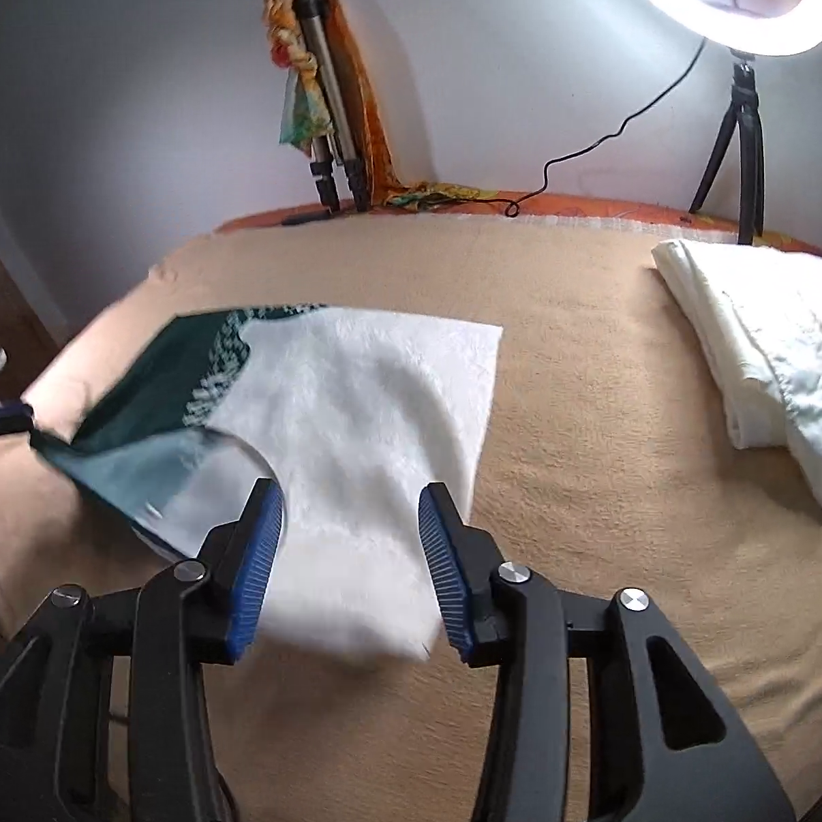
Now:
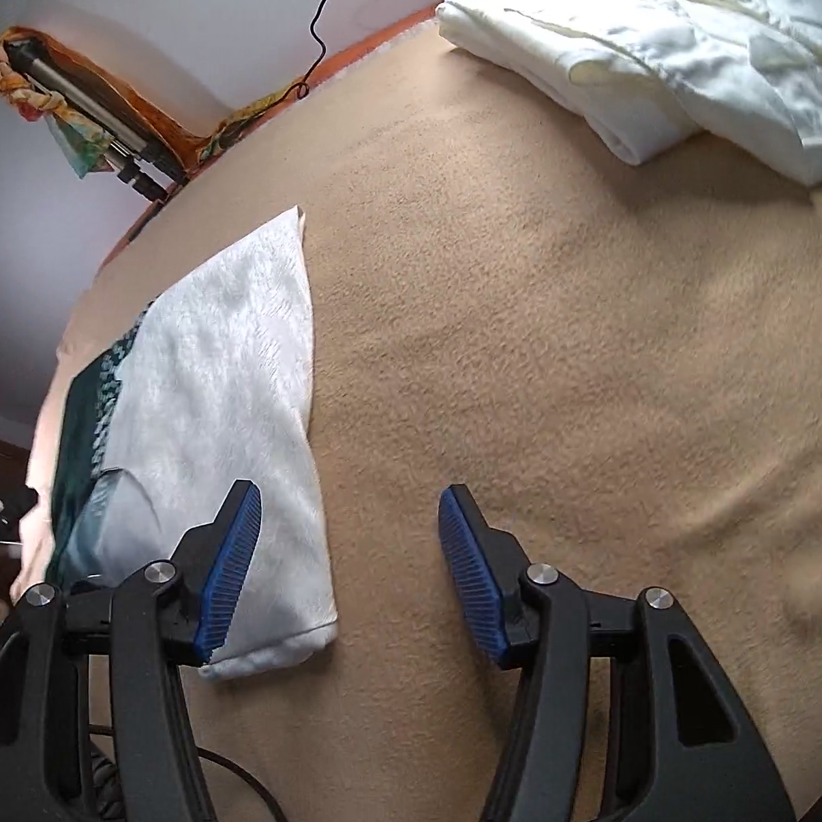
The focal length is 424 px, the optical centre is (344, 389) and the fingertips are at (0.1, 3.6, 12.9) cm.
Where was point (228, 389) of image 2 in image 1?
[399, 435]
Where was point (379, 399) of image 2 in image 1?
[520, 516]
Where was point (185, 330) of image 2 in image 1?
[362, 354]
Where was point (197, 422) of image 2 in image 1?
[358, 446]
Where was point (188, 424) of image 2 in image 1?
[346, 443]
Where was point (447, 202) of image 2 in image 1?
[614, 401]
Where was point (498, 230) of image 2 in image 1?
[640, 444]
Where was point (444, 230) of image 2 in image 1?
[606, 421]
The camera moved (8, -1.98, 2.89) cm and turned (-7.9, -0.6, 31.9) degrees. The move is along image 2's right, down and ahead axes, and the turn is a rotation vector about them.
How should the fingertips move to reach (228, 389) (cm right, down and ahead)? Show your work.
Same point in image 1: (399, 435)
Lens distortion: small
Without the rotation = (399, 435) rotated by (7.9, 0.6, -31.9) degrees = (403, 342)
Disparity in x = 403 − 228 = 175 px
Pixels from centre = 403 − 344 = 59 px
Depth = (focal length × move right − pixels from centre × move ahead) ÷ disparity = (424 × 8 − 59 × 2.89) ÷ 175 = (3392 − 170.51) ÷ 175 = 3221.49 ÷ 175 = 18.4 cm
Right of the camera ≈ -5.2 cm
Down from the camera ≈ 0.0 cm
From the fingertips = (right, down, depth) − fingertips = (-5.2, 0.0, 18.4) − (0.1, 3.6, 12.9) = (-5.3, -3.6, 5.5) cm
Would the fingertips close on that exact spot? no
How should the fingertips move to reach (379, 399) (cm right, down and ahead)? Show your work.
Same point in image 1: (520, 516)
Lens distortion: too large to triangulate
Estimated depth ≈ 14.3 cm
Right of the camera = (x − centre x) × depth ÷ focal length = (379 − 344) × 14.3 ÷ 424 = 1.2 cm
Down from the camera = (y − centre y) × depth ÷ focal length = (399 − 389) × 14.3 ÷ 424 = 0.3 cm
From the fingertips = (right, down, depth) − fingertips = (1.2, 0.3, 14.3) − (0.1, 3.6, 12.9) = (1.1, -3.3, 1.4) cm
Would the fingertips close on that exact spot? no
